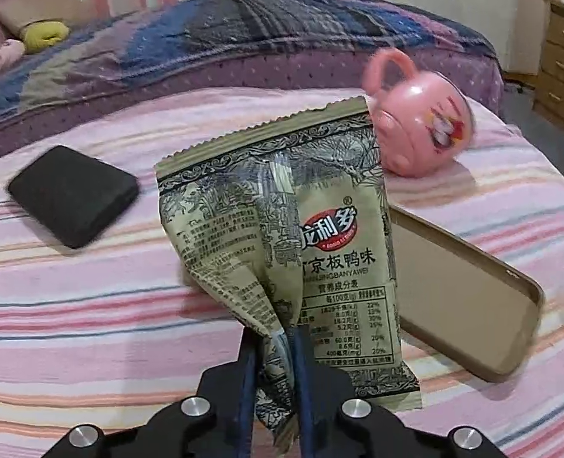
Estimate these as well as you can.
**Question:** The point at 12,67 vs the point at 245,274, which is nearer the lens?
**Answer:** point at 245,274

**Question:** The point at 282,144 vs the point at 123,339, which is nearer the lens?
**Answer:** point at 282,144

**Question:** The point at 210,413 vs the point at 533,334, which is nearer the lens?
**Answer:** point at 210,413

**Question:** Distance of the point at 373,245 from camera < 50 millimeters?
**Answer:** No.

